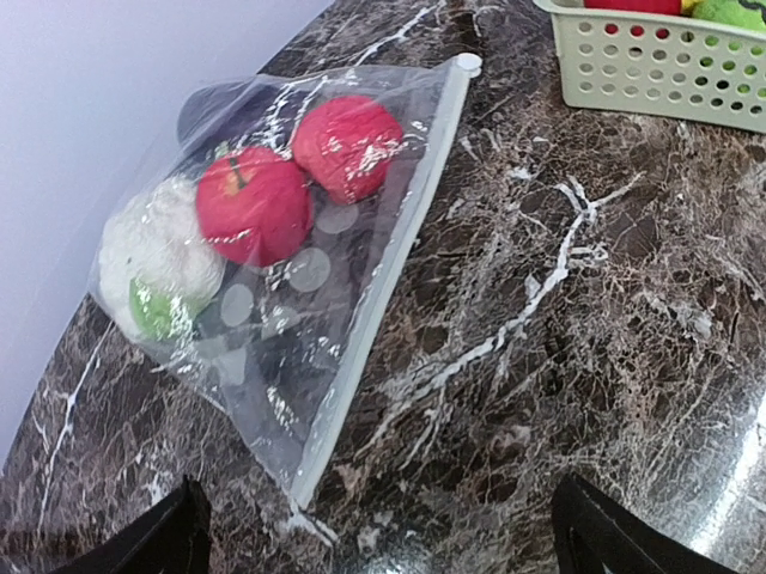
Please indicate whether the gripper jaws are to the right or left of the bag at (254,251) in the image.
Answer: right
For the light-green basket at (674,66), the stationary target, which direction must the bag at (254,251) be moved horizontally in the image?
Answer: right
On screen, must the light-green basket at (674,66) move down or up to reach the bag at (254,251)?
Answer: down
